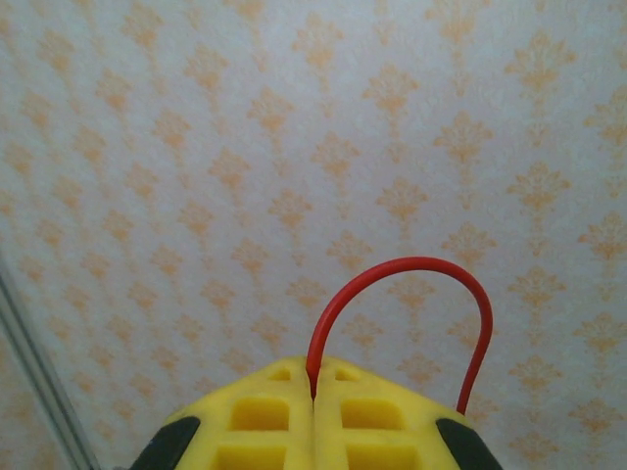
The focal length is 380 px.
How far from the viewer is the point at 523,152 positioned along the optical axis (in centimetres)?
39.8

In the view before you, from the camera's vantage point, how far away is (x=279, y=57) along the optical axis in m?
0.433

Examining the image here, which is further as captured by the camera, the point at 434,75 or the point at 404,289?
the point at 404,289

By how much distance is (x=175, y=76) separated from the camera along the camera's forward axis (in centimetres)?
47.4

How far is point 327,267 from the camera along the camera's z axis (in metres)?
0.511

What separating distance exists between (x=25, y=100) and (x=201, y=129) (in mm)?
283

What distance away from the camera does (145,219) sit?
564 millimetres

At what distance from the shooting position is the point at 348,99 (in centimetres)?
42.8

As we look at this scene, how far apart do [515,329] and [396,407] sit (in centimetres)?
47.1

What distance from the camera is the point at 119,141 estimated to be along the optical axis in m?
0.529

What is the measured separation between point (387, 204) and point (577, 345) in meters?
0.284

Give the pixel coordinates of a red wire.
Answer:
(412, 260)

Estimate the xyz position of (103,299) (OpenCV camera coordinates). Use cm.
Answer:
(-36.5, 11.5, 64.9)

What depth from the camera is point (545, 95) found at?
1.230 feet

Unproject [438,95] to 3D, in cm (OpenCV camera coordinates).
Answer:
(12.7, -14.4, 40.2)

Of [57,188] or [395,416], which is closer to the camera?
[395,416]

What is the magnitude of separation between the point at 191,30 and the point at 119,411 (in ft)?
2.322

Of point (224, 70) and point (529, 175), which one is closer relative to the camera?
point (529, 175)
